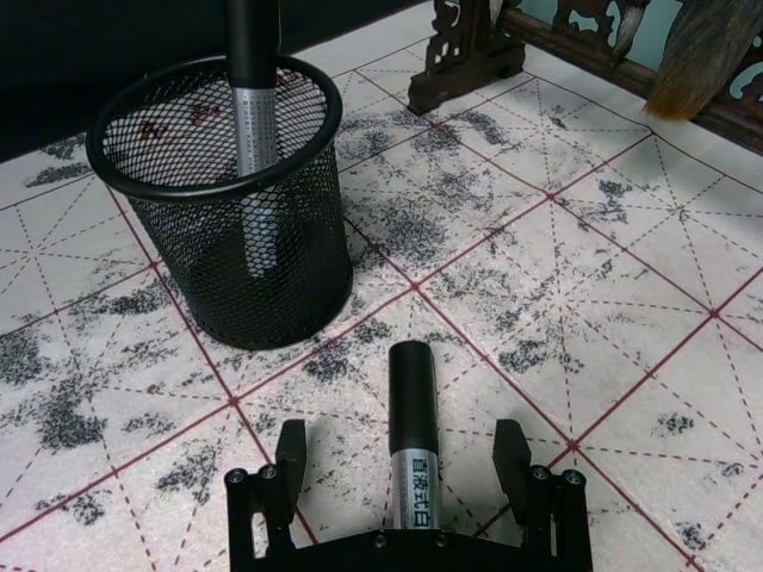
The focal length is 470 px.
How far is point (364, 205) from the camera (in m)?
0.274
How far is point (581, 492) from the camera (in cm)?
12.9
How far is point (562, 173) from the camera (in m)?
0.284
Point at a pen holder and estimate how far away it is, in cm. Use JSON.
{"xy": [228, 268], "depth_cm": 17.3}
